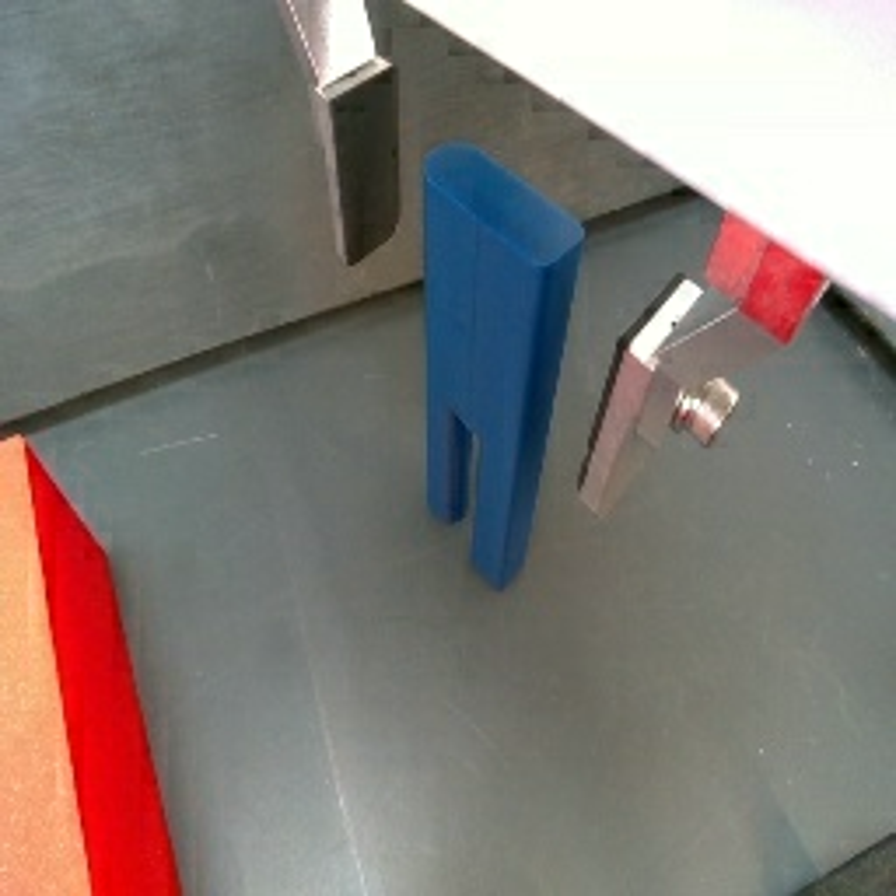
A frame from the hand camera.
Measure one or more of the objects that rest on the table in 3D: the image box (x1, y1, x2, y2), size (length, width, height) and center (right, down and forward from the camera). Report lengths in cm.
blue plastic part: [424, 144, 584, 588]; [3.8, 1.6, 10.1]; [1.0, -0.7, 15.4] cm

